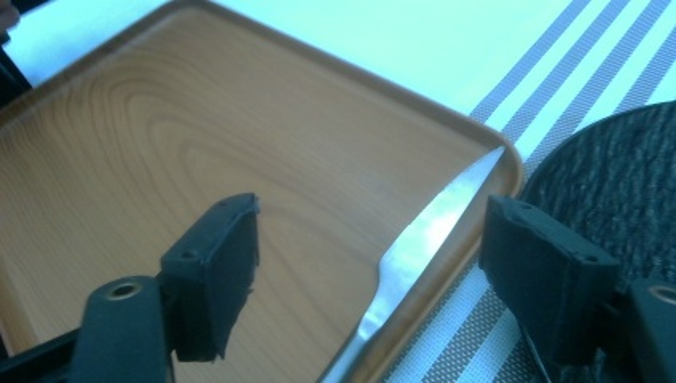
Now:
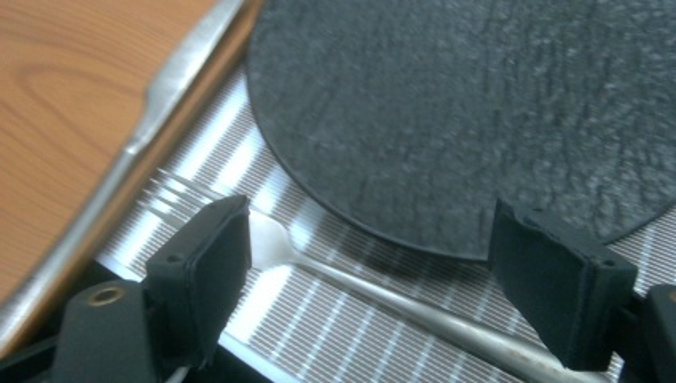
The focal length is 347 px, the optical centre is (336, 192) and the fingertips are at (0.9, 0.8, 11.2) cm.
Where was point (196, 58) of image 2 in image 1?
[435, 238]
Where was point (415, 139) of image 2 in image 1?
out of view
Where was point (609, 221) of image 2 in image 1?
out of view
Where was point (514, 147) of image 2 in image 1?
out of view
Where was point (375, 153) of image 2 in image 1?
out of view
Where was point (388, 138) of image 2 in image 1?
out of view
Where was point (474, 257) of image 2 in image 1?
out of view
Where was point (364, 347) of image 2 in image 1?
out of view
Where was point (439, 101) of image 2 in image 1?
out of view
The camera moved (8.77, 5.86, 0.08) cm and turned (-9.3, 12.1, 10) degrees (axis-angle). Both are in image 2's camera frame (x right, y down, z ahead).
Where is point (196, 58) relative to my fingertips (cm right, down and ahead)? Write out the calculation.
In image 1: (435, 238)
Lens distortion: small
Corrected for the turn = (435, 238) rotated by (9.3, -12.1, -10) degrees = (360, 170)
Disparity in x = 360 - 196 = 164 px
Pixels from centre = 360 - 336 = 24 px
Depth = (focal length * move right - pixels from centre * move ahead) / disparity = (347 * 8.77 - 24 * 0.08) / 164 = (3043.19 - 1.92) / 164 = 3041.27 / 164 = 18.5 cm
Right of the camera = (x - centre x) * depth / focal length = (196 - 336) * 18.5 / 347 = -7.5 cm
Down from the camera = (y - centre y) * depth / focal length = (58 - 192) * 18.5 / 347 = -7.1 cm
Offset = (right, down, depth) - fingertips = (-7.5, -7.1, 18.5) - (0.9, 0.8, 11.2) = (-8.4, -7.9, 7.3) cm
Between the fingers? no
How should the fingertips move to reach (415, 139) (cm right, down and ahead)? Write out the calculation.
In image 1: out of view, so can't triangulate
Depth by eye: about 15.6 cm
Right of the camera = (x - centre x) * depth / focal length = (415 - 336) * 15.6 / 347 = 3.6 cm
Down from the camera = (y - centre y) * depth / focal length = (139 - 192) * 15.6 / 347 = -2.4 cm
Offset = (right, down, depth) - fingertips = (3.6, -2.4, 15.6) - (0.9, 0.8, 11.2) = (2.7, -3.2, 4.4) cm
Between the fingers? no
